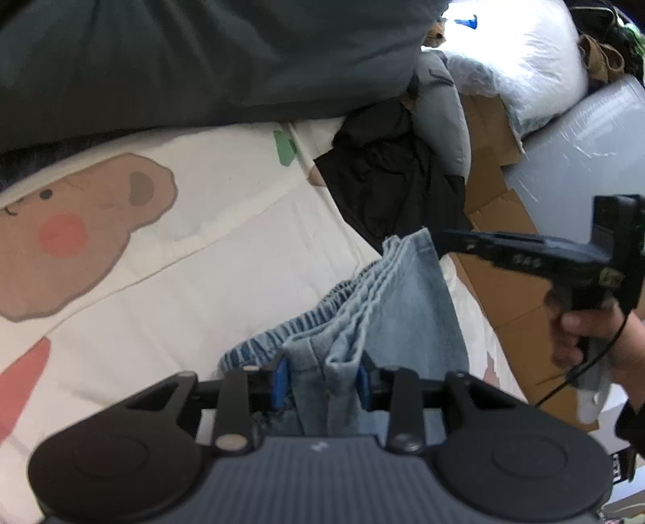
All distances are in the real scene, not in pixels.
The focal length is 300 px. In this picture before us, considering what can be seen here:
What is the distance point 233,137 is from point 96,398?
285 millimetres

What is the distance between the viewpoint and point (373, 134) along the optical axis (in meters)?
0.366

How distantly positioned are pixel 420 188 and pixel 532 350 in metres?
0.568

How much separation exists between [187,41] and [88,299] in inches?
8.32

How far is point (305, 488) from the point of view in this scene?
0.146ft

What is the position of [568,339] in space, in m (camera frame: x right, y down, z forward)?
(0.212, 0.053, 0.184)

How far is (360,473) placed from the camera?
0.049 metres

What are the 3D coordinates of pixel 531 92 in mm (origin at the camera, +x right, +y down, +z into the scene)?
(463, -404, 430)

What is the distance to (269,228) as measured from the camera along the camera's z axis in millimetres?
272

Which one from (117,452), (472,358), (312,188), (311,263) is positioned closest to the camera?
(117,452)

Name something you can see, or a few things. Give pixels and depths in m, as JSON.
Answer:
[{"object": "cream bed sheet", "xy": [202, 282], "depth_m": 0.207}, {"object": "grey cushion", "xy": [444, 117], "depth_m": 0.387}, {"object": "black garment", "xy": [387, 186], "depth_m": 0.385}, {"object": "dark grey duvet", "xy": [202, 61], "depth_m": 0.192}]

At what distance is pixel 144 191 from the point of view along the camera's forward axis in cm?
20.3

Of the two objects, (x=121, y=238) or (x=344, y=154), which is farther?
(x=344, y=154)

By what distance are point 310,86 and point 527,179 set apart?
1.947 feet

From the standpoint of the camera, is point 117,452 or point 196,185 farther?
point 196,185

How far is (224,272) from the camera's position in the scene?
22.3 cm

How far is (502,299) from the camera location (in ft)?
2.168

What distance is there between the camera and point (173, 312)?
18.3cm
